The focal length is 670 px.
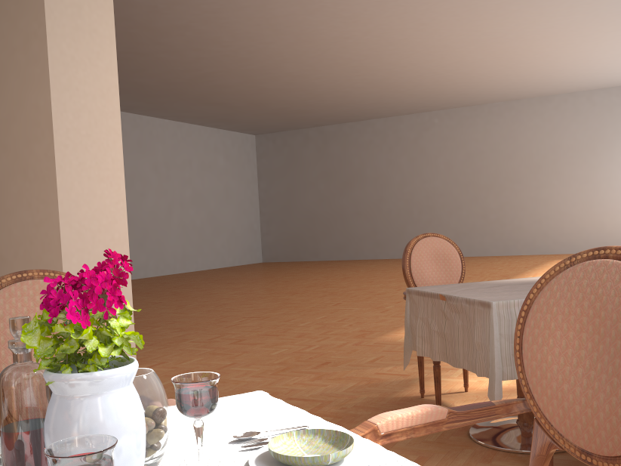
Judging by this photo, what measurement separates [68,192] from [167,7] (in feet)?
16.4

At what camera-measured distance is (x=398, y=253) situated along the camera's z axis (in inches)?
747

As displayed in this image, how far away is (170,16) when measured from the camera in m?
9.31

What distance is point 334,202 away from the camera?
783 inches

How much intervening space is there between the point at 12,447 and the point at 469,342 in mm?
2184

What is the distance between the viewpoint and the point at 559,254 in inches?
656

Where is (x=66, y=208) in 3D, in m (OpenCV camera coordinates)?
(-1.70, -0.17, 4.66)

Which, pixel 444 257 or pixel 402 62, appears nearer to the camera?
pixel 444 257

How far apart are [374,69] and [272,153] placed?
817 centimetres

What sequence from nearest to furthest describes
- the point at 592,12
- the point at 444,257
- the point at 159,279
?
1. the point at 444,257
2. the point at 592,12
3. the point at 159,279

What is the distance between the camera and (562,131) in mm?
16840

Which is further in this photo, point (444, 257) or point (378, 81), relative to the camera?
point (378, 81)

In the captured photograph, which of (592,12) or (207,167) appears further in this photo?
(207,167)

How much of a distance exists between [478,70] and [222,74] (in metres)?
5.15

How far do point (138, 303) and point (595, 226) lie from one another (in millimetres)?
11636

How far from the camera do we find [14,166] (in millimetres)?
4802

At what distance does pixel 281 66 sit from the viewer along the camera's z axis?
1242 centimetres

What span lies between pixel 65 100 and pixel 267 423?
4161 millimetres

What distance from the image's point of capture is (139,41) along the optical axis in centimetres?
1036

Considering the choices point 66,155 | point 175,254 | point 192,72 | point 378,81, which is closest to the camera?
point 66,155

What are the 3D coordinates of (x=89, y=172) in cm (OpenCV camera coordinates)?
(-161, -44, 487)

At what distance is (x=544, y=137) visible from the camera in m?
17.0

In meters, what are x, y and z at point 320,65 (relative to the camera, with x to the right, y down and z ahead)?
(0.18, -3.10, 12.53)
